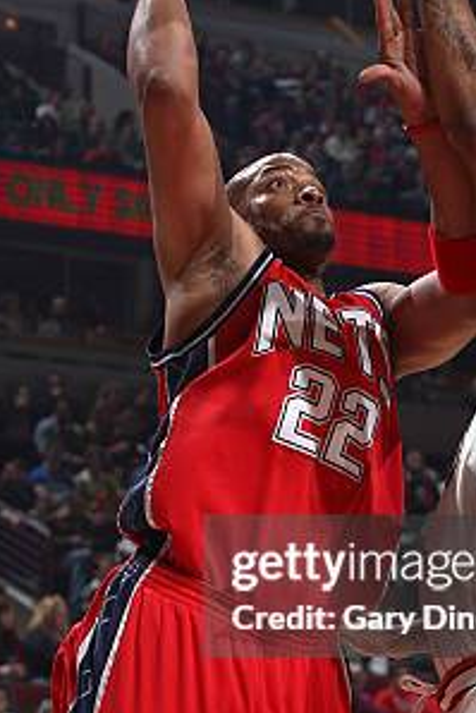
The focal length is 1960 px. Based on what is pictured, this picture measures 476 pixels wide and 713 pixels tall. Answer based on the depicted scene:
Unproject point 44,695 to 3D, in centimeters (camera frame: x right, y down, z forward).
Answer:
(-122, 213, 1245)

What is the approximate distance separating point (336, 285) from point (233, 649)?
18178 mm

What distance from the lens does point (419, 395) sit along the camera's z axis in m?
21.2

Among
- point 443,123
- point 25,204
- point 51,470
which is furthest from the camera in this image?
point 25,204

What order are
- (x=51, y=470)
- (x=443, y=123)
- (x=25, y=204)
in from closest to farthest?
1. (x=443, y=123)
2. (x=51, y=470)
3. (x=25, y=204)

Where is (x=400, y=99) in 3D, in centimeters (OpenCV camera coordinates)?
(35, -55, 417)

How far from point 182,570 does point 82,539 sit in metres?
11.9

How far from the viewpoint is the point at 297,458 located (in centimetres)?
405

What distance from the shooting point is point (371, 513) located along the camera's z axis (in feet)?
13.6

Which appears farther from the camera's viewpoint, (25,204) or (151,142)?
(25,204)

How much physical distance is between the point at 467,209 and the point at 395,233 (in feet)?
58.3

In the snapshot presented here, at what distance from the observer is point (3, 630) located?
43.4ft

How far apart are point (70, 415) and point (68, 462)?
4.07ft

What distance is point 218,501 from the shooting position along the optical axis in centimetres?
400

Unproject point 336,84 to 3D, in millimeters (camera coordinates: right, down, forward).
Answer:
(1245, -3448, 24899)

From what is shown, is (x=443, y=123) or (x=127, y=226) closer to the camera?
(x=443, y=123)

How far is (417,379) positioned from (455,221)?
17.7 metres

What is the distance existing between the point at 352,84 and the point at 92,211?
515 cm

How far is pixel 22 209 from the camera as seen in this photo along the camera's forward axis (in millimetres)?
21175

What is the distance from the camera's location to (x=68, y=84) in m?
24.0

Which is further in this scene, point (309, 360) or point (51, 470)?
point (51, 470)

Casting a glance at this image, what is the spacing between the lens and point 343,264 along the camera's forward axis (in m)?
21.7

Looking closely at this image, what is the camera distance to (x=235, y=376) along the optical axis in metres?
4.06
